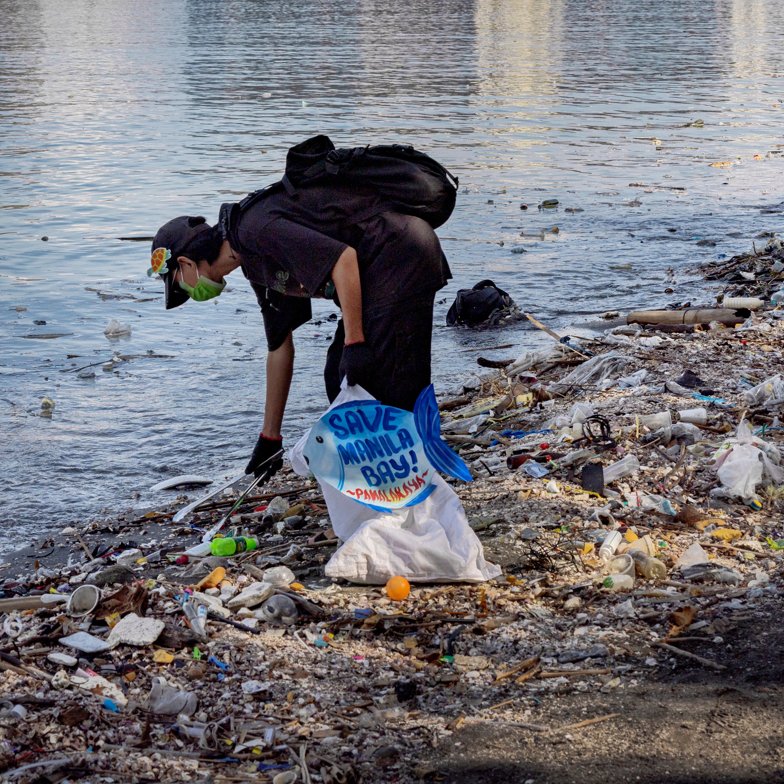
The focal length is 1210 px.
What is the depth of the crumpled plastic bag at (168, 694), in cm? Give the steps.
Edge pixels: (145, 700), (197, 700)
Real span ≈ 16.3 cm
Span in pixels = 197 - 145 = 52 px
Distance from the camera = focal length * real span / span in pixels = 1210 * 16.3 / 52 = 379.3 cm
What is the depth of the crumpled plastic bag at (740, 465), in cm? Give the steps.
Edge pixels: (746, 420), (731, 498)
Real span ≈ 34.9 cm
Span in pixels = sqrt((746 - 731)^2 + (498 - 420)^2) = 79 px
Distance from the camera = focal length * real span / span in pixels = 1210 * 34.9 / 79 = 534.5 cm
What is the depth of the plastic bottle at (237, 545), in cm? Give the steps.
Edge pixels: (209, 546), (258, 545)
Real span ≈ 21.1 cm
Span in pixels = sqrt((258 - 209)^2 + (546 - 545)^2) = 49 px
Distance from the camera = focal length * real span / span in pixels = 1210 * 21.1 / 49 = 521.0 cm
